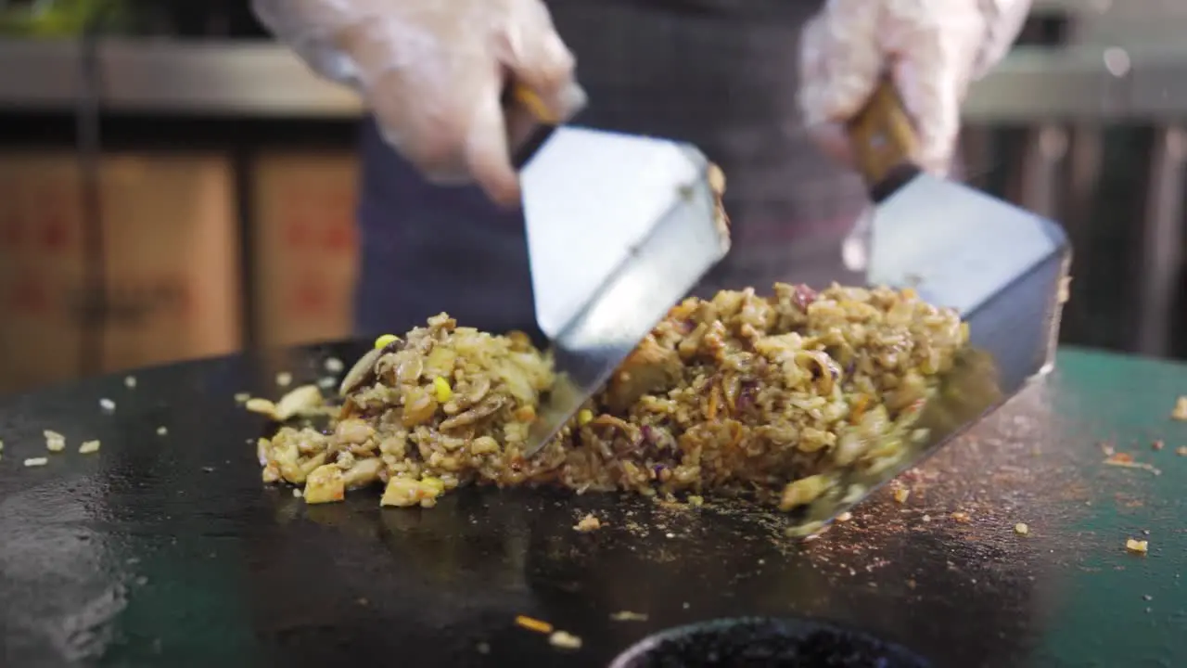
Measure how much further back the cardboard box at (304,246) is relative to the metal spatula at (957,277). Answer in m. 0.665
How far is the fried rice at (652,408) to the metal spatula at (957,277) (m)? 0.147
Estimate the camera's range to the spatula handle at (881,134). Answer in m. 0.765
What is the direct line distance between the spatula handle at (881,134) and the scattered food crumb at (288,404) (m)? 0.296
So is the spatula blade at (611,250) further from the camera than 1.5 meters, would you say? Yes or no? No.
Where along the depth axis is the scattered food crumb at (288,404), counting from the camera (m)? 0.700
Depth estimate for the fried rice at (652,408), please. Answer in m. 0.647
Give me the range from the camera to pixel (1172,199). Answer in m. 1.179
